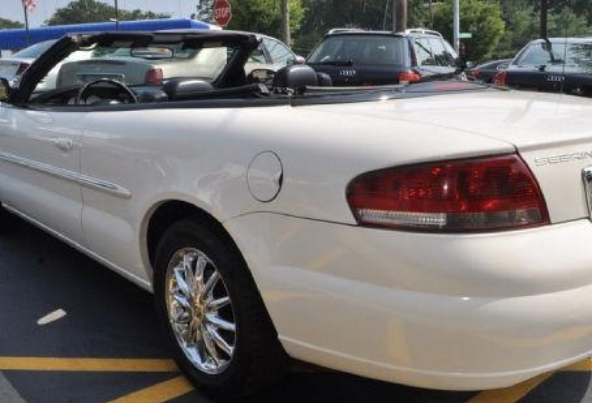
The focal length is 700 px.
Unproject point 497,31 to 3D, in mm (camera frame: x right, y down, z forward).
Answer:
(8924, -7510, 30871)

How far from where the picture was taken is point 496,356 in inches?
81.4

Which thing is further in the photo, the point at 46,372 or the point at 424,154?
the point at 46,372

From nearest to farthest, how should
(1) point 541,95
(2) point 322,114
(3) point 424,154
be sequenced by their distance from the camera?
(3) point 424,154 < (2) point 322,114 < (1) point 541,95

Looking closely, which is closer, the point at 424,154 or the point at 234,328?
the point at 424,154

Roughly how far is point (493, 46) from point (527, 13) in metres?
31.3

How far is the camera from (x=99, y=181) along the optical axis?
3.33 m

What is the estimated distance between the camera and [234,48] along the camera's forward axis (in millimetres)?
4781

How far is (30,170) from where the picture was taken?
418 centimetres

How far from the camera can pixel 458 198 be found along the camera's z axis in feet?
6.79

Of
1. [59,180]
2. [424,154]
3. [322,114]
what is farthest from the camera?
[59,180]

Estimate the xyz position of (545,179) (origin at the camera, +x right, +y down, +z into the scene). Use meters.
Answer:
(0.77, -0.07, 2.14)

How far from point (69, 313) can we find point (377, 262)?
2261 mm

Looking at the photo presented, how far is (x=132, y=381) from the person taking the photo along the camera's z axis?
304 centimetres

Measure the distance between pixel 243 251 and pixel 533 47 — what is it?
27.3ft

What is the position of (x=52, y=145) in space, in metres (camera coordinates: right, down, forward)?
(-1.30, -0.30, 3.82)

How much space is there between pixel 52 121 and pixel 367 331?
95.7 inches

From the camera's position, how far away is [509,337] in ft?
6.69

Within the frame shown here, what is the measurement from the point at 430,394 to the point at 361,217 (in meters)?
1.10

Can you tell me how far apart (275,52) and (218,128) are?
686cm

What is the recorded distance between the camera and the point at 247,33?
4.76 m

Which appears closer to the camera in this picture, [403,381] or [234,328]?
[403,381]

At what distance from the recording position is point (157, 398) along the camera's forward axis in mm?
2874
